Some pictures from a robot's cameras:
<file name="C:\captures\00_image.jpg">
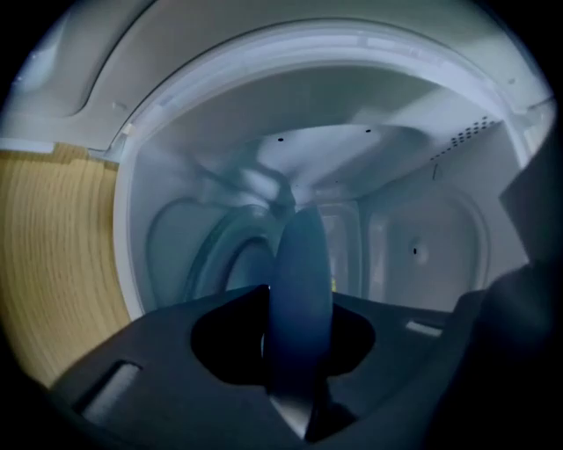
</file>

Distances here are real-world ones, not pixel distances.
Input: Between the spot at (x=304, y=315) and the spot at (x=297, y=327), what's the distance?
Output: 0.8 centimeters
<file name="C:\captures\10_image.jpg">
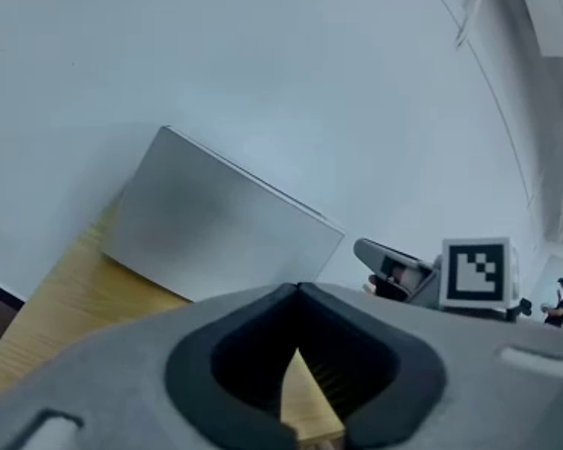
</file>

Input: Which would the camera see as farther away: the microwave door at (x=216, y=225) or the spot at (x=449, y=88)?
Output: the spot at (x=449, y=88)
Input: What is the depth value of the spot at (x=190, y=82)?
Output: 54.7 centimeters
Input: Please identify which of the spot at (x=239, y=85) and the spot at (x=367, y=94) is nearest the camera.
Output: the spot at (x=239, y=85)
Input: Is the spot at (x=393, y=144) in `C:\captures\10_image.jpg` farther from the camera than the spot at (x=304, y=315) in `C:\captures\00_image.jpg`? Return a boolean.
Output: true
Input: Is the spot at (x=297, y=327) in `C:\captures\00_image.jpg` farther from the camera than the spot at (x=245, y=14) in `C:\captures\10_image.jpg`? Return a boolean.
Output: false
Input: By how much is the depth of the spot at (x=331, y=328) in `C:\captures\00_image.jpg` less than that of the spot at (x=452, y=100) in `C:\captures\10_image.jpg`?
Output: 81.6 centimeters
